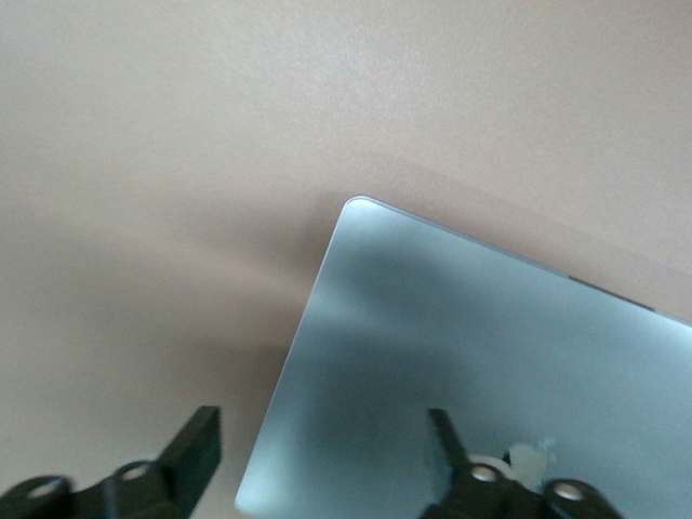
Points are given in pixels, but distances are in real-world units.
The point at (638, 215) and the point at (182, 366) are 26.8 cm apart.
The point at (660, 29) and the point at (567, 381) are 18.4 cm apart.
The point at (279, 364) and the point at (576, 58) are 22.4 cm apart.
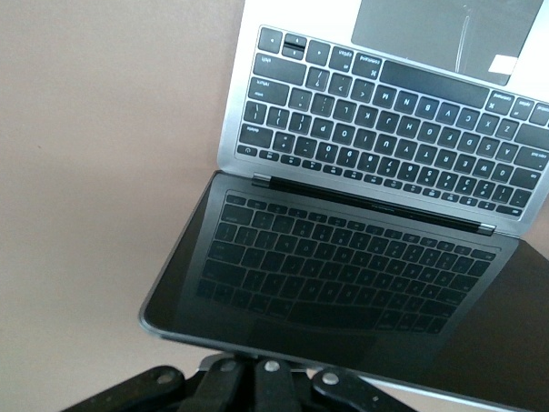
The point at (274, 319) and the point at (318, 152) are 17.1 cm apart.
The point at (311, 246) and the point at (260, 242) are 3.5 cm apart.
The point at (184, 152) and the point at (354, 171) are 14.7 cm apart.
